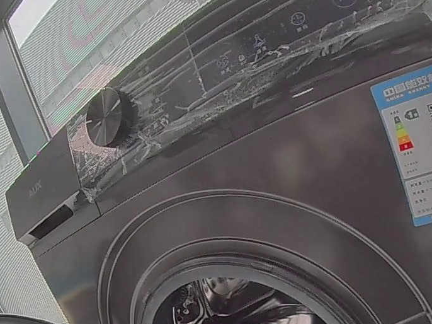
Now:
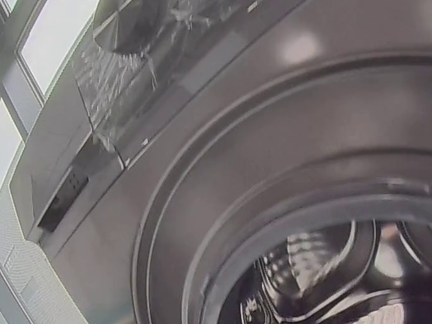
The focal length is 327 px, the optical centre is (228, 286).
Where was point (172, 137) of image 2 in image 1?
[134, 205]
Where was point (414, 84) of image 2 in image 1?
[274, 211]
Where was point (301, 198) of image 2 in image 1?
[207, 259]
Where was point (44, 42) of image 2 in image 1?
[33, 15]
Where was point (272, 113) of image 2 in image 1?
[194, 208]
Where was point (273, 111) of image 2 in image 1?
[195, 207]
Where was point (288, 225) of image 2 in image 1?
[200, 272]
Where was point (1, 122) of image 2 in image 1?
out of view
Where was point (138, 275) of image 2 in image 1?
[103, 282]
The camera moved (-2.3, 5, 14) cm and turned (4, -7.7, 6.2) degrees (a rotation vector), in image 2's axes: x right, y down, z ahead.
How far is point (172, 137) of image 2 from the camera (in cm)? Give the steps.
Match in image 1: (134, 205)
Lens distortion: too large to triangulate
Estimated depth ≈ 21.4 cm
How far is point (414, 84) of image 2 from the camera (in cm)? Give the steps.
Match in image 1: (274, 211)
Lens distortion: too large to triangulate
Estimated depth ≈ 13.6 cm
